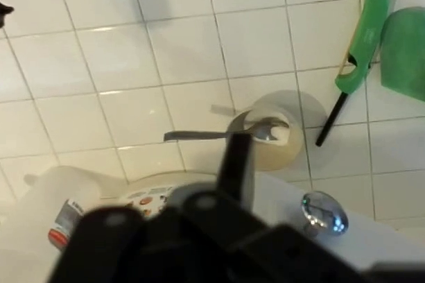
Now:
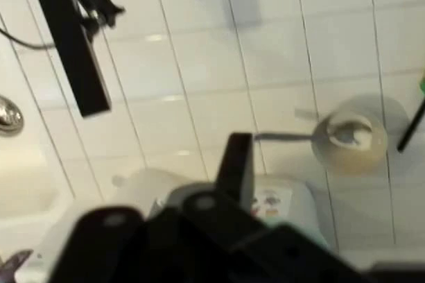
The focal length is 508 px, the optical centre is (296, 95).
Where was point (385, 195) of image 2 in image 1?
[307, 189]
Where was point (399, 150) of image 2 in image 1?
[317, 144]
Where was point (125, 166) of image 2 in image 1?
[36, 165]
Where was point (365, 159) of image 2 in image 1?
[283, 155]
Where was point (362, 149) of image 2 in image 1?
[280, 144]
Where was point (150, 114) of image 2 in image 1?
[60, 112]
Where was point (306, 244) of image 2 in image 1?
on the gripper
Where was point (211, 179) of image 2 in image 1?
[130, 177]
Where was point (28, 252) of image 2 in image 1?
out of view
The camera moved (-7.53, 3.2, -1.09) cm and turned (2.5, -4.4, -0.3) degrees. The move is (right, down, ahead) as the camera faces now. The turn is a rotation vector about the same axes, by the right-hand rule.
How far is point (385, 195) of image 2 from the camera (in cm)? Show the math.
Same point in image 1: (307, 189)
Lens distortion: small
Corrected for the turn = (307, 189) rotated by (-2.5, 4.4, 0.3) degrees = (346, 213)
Disparity in x = 346 - 385 = -39 px
Pixels from centre = 346 - 296 = 50 px
Depth = (focal length * move right - pixels from centre * move ahead) / disparity = (508 * (-7.53) - 50 * (-1.09)) / (-39) = (-3825.24 - (-54.5)) / (-39) = -3770.74 / (-39) = 96.7 cm
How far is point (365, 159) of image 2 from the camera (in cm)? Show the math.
Same point in image 1: (283, 155)
Lens distortion: small
Corrected for the turn = (283, 155) rotated by (-2.5, 4.4, 0.3) degrees = (322, 178)
Disparity in x = 322 - 365 = -43 px
Pixels from centre = 322 - 296 = 26 px
Depth = (focal length * move right - pixels from centre * move ahead) / disparity = (508 * (-7.53) - 26 * (-1.09)) / (-43) = (-3825.24 - (-28.34)) / (-43) = -3796.9 / (-43) = 88.3 cm
